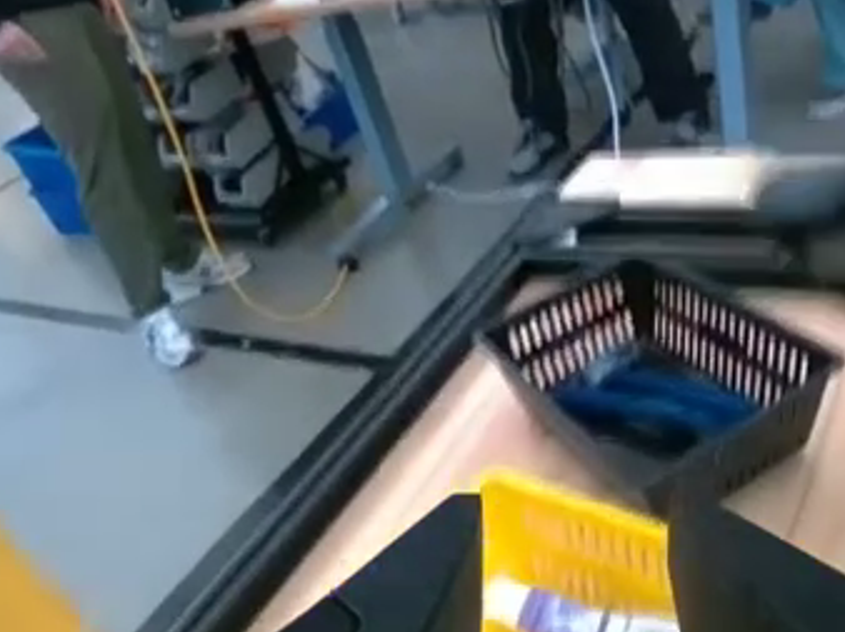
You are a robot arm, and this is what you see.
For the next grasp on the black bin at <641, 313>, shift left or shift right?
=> Right.
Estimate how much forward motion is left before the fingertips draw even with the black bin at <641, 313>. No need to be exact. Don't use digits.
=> Three hundred fifty-six millimetres.
